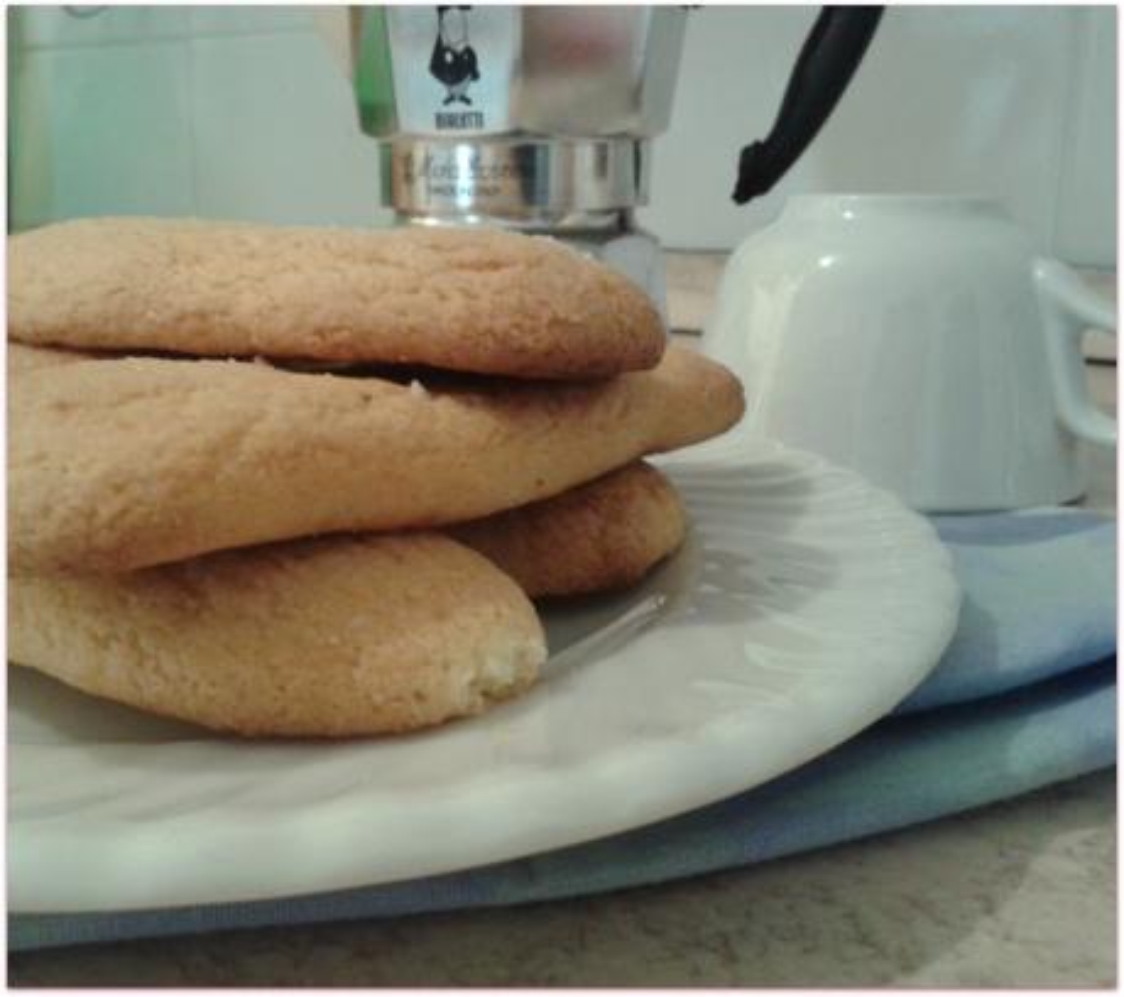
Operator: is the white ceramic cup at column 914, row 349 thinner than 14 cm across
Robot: Yes
